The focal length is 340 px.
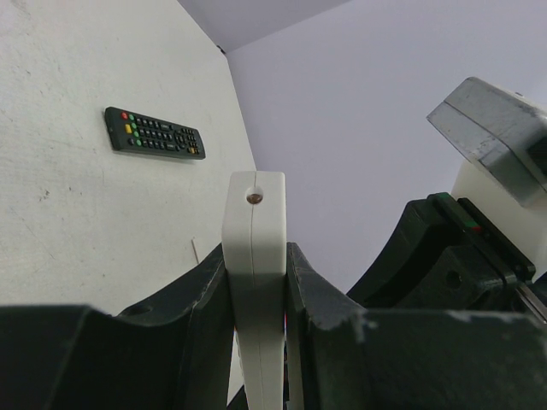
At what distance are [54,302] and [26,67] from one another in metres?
0.194

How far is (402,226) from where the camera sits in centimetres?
17.0

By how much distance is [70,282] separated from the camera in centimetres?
25.9

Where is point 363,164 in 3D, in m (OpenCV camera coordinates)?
(0.225, -0.109, 0.821)

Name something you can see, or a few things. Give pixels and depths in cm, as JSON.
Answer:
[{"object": "long black remote", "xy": [155, 133], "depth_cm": 40.5}, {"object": "white remote control", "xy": [254, 201], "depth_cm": 10.4}]

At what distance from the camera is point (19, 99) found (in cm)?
26.0

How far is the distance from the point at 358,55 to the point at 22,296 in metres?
0.846

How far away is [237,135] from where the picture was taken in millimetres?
794

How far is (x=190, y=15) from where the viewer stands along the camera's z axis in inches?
29.80

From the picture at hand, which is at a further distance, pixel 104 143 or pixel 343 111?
pixel 343 111

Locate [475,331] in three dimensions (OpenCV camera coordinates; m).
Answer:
(0.020, 0.012, 0.033)

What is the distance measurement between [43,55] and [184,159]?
226mm

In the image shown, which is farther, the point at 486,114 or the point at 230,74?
the point at 230,74

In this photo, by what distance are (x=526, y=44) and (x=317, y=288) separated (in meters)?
0.931

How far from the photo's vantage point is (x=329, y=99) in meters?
0.849

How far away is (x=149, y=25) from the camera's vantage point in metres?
0.514

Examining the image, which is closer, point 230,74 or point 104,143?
point 104,143

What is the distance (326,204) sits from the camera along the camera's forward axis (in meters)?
0.843
